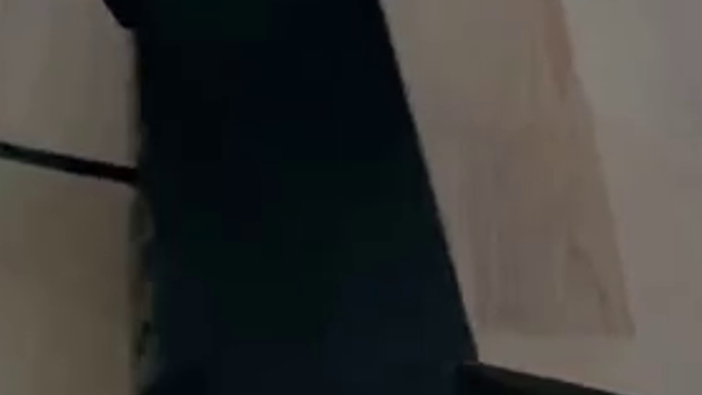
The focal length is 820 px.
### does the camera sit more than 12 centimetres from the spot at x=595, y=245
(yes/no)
yes

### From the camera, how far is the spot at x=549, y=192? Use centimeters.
~23.8 centimetres

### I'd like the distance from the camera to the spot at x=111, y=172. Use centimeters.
~21.1 centimetres

